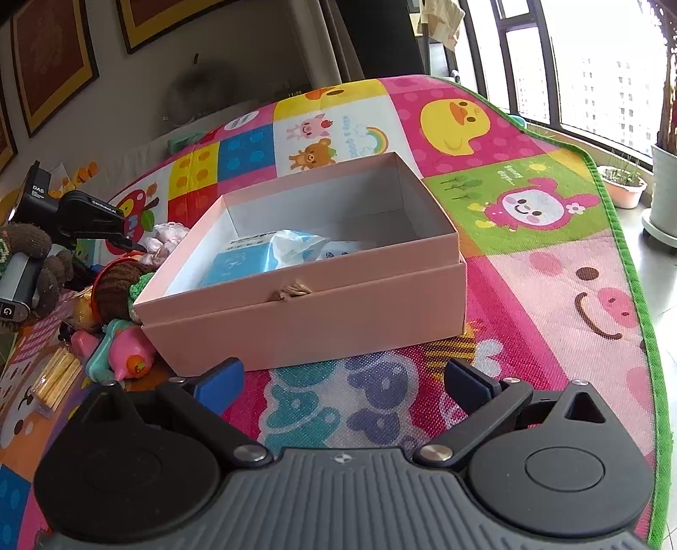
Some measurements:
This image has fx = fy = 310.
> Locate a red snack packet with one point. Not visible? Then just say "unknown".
unknown
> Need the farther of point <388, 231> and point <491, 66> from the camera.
Point <491, 66> is farther.
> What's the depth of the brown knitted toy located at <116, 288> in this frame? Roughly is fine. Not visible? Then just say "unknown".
Looks like 24 centimeters.
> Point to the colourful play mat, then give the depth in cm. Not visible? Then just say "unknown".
<529, 296>, 19 centimeters
